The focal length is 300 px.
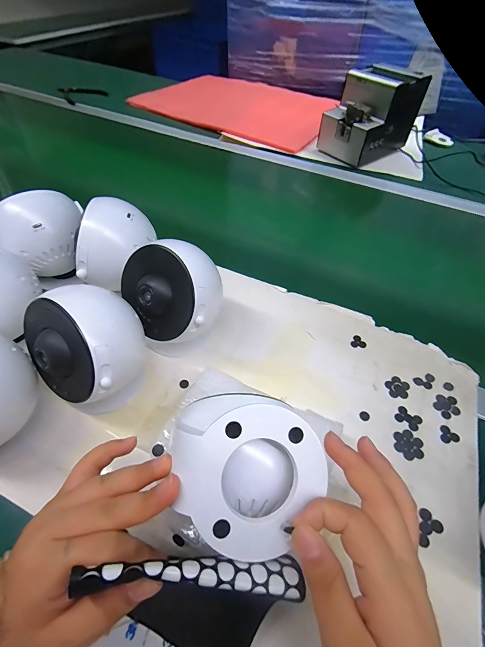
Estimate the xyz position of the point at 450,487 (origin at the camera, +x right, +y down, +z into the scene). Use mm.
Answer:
(196, 154, 285)

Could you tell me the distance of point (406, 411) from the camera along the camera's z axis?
0.330 metres

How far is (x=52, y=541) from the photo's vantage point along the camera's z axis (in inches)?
6.27

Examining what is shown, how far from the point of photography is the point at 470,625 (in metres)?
0.224

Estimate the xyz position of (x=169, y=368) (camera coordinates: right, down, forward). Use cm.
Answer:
(-8.5, 5.2, 35.0)

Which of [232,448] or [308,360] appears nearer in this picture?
[232,448]

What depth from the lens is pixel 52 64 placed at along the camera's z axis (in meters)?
1.155

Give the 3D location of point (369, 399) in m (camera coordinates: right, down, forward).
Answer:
(0.141, 0.084, 0.337)

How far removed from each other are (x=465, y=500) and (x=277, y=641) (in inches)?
7.94

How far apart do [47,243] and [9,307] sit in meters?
0.091

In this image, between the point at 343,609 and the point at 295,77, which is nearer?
the point at 343,609

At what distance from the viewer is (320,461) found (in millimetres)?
190

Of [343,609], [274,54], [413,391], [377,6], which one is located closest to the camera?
[343,609]

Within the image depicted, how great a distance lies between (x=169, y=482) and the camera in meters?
0.172

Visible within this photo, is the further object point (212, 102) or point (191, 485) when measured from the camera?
point (212, 102)

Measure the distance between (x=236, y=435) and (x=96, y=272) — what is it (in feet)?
0.843

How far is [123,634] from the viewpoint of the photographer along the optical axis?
0.720ft

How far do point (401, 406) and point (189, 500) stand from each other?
261mm

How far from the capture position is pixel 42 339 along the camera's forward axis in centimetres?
25.8

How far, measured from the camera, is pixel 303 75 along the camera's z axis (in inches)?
37.28

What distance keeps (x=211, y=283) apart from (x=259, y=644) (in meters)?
0.291

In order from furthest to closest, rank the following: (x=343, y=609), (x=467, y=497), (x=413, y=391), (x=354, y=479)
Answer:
(x=413, y=391) > (x=467, y=497) > (x=354, y=479) > (x=343, y=609)

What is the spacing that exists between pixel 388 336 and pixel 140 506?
0.335 metres
